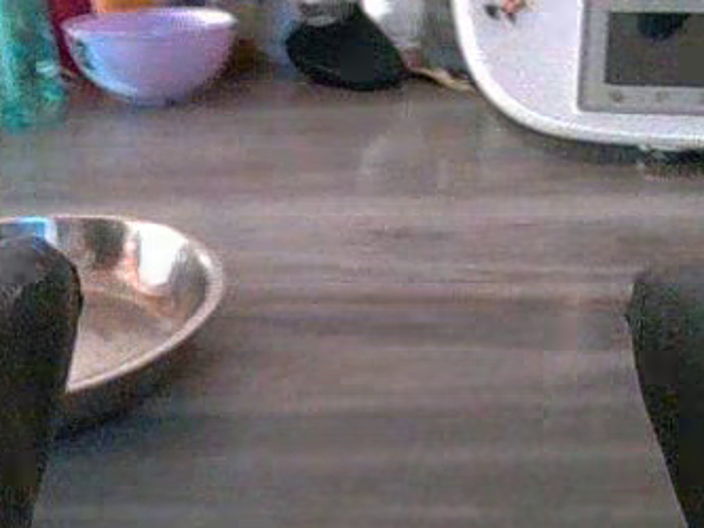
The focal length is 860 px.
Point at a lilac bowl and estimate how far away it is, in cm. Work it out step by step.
Pixel: (134, 64)
Edges: (72, 57), (227, 57)
Span in the image = 227 − 72 = 155 px
Actual span ≈ 11.5 cm
Distance = focal length × actual span ÷ span in the image = 860 × 11.5 ÷ 155 = 63.8 cm
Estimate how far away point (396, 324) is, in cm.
30.4
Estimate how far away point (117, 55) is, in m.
0.616
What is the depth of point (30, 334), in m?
0.084
